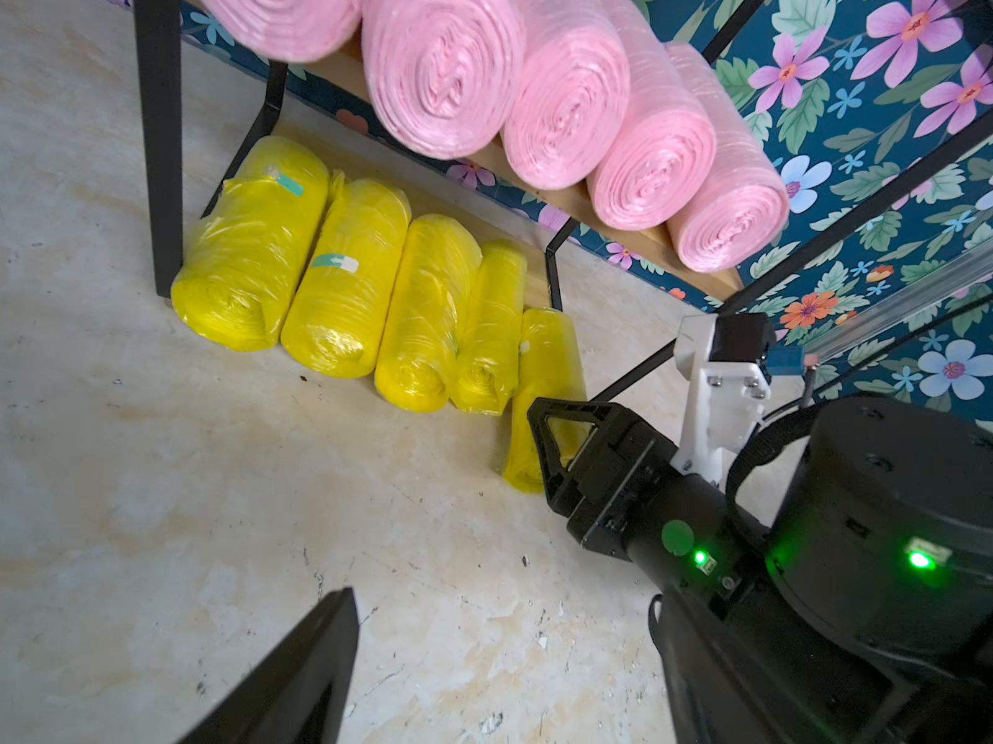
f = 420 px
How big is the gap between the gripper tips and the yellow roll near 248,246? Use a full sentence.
Measured at the fingertips, my distance to the yellow roll near 248,246 is 22.4 cm.

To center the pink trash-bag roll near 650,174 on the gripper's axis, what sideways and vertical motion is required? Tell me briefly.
It's 5.2 cm to the right and 8.0 cm up.

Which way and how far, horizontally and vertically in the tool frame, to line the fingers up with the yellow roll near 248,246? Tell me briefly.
Go 14.3 cm to the left and 4.5 cm up.

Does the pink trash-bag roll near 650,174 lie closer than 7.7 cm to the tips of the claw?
no

